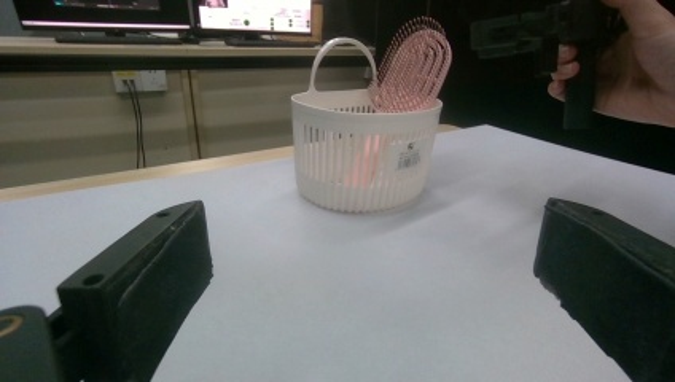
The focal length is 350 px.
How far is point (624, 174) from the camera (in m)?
0.48
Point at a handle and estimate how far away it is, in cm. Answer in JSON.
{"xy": [343, 40], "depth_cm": 36.1}
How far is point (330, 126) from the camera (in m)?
0.30
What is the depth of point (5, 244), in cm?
26.9
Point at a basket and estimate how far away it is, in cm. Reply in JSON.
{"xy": [363, 147], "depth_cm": 30.5}
